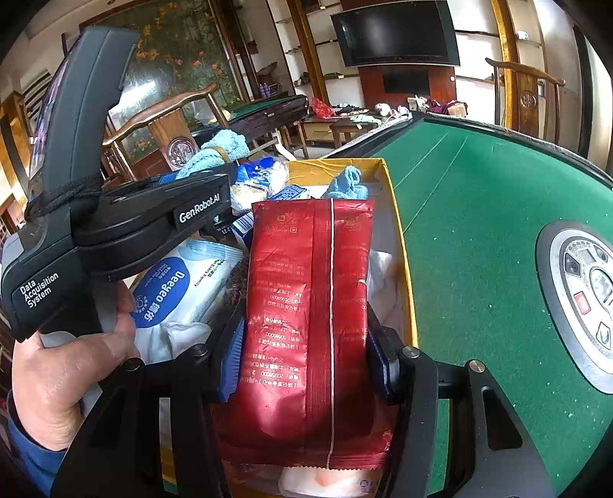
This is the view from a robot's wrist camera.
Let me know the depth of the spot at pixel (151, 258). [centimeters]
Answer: 7.0
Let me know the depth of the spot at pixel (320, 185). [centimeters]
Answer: 28.5
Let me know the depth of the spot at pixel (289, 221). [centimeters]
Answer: 13.2
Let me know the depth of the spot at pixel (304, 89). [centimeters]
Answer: 256.5
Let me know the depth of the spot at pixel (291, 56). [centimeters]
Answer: 228.0
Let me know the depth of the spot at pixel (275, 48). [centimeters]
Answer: 232.6
